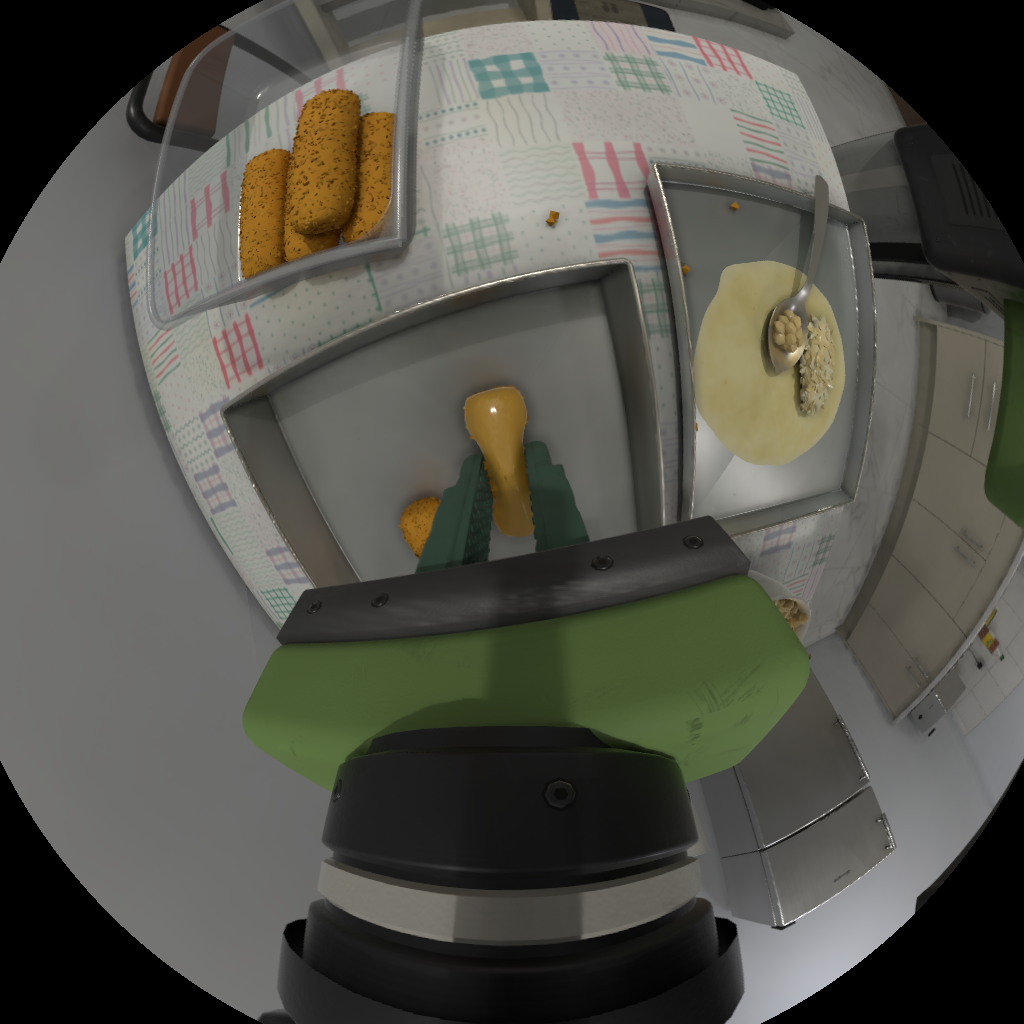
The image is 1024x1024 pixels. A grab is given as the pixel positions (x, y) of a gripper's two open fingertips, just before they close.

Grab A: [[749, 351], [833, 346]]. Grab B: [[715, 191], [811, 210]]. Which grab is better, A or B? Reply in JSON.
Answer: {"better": "A", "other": "too_narrow"}

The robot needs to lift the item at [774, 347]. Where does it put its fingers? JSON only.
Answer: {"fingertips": [[749, 327], [831, 328]]}

